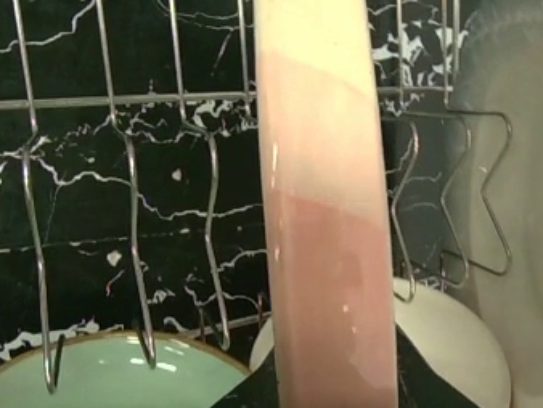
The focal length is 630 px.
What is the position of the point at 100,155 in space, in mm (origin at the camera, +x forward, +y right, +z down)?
(297, -76, -21)

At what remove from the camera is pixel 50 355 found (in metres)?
0.260

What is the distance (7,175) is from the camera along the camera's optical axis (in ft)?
0.922

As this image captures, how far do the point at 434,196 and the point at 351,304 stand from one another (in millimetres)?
331

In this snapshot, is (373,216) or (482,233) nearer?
(373,216)

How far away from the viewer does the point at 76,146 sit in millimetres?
292

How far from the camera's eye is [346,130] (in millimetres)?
76

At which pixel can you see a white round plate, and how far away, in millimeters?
(542, 179), 262 millimeters

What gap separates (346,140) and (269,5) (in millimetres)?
19

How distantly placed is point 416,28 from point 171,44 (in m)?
0.148

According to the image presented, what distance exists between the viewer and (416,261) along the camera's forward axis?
391mm

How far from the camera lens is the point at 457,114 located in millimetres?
335

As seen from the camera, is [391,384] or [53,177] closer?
[391,384]

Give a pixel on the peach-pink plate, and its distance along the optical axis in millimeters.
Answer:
[317, 179], 75 millimeters

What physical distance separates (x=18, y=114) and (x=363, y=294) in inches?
9.45

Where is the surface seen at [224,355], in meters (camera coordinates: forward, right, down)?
(0.268, -0.020, 0.065)

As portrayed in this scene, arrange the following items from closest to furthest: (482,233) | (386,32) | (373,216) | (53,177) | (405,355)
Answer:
1. (373,216)
2. (405,355)
3. (53,177)
4. (482,233)
5. (386,32)

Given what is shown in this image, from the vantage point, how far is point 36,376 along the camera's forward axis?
0.819ft

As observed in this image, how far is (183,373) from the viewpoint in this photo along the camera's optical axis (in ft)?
0.852
